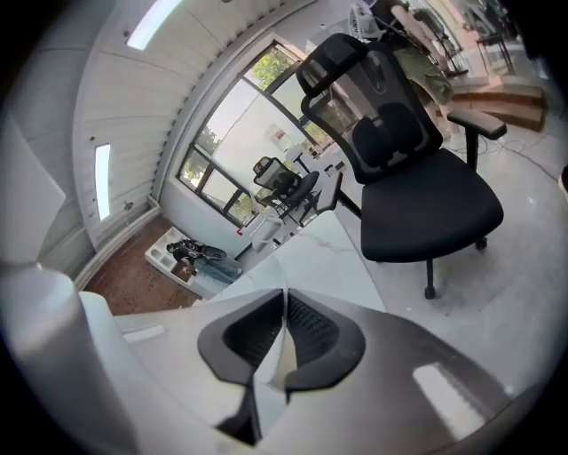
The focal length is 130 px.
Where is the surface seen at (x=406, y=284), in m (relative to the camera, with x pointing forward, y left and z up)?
(0.561, -0.664, -0.336)

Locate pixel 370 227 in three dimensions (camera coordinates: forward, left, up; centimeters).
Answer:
(47.9, -33.1, -1.0)

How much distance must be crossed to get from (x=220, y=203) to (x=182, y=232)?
55.99 inches

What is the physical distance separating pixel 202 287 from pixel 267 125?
3.347 m

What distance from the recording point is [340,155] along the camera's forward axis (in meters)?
1.707

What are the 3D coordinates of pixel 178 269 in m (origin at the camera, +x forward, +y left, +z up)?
(2.386, 2.361, -0.990)

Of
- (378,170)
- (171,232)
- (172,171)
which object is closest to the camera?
(378,170)

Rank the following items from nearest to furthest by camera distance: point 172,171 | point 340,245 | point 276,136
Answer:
1. point 340,245
2. point 276,136
3. point 172,171

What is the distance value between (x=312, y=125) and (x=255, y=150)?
46.54 inches

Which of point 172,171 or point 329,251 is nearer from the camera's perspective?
point 329,251

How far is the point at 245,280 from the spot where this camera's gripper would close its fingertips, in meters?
0.264

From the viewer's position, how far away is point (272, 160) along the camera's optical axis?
188.9 centimetres

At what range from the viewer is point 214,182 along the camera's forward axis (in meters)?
2.784

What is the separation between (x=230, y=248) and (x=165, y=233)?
163.9 centimetres

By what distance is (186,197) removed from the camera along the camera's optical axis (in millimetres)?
2625

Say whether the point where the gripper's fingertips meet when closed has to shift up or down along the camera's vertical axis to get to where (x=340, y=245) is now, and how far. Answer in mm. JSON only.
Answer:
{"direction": "up", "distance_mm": 25}

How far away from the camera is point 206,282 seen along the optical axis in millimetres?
2334

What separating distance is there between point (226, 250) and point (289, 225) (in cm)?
206.8

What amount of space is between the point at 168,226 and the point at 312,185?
12.137 feet

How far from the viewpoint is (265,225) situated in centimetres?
150.1

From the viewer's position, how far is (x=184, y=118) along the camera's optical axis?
1.673 metres

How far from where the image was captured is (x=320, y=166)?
205.5 centimetres

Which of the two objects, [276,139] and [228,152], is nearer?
[276,139]

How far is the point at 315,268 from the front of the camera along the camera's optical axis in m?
0.174

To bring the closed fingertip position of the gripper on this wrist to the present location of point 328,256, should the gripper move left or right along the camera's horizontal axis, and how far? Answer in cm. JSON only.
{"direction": "right", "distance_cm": 6.3}

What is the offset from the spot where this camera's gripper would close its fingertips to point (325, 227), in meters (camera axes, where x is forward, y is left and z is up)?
(0.111, -0.071, 0.049)
